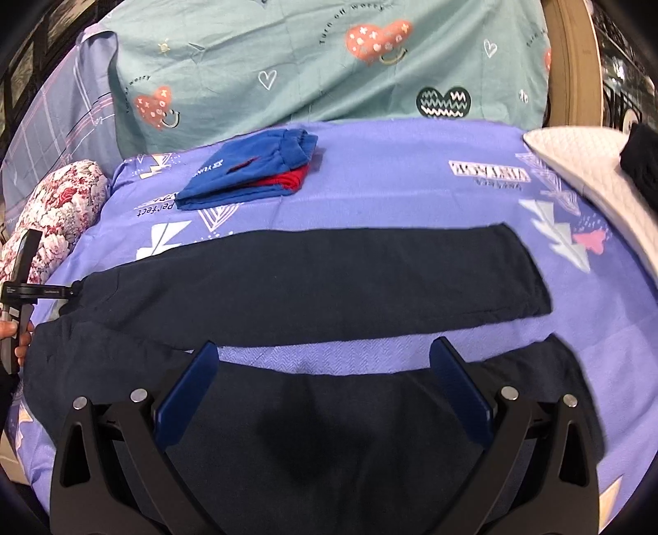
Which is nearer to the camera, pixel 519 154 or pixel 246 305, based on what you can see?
pixel 246 305

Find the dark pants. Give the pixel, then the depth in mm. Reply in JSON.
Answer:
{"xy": [312, 271], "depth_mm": 237}

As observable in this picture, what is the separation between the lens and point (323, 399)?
5.85 inches

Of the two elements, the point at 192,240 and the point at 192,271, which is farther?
the point at 192,240

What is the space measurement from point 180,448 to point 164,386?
109 millimetres

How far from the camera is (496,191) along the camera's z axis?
318 millimetres

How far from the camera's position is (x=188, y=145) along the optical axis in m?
0.575

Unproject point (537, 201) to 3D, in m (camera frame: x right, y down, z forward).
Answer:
(0.350, -0.111, 0.298)

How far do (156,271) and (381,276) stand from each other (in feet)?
0.854

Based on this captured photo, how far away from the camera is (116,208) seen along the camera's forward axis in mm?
460

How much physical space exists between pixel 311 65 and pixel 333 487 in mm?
657

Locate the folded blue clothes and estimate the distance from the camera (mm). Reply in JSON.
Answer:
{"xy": [251, 173], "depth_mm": 339}

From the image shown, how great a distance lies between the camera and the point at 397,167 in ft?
1.198

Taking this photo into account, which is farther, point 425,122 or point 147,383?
point 425,122

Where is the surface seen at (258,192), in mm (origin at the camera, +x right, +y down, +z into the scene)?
(-100, -115, 359)

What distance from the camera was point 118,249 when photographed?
1.151 feet

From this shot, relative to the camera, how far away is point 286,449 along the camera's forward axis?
126 mm

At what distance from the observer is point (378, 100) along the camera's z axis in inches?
18.78

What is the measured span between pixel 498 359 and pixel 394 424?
3.72 inches
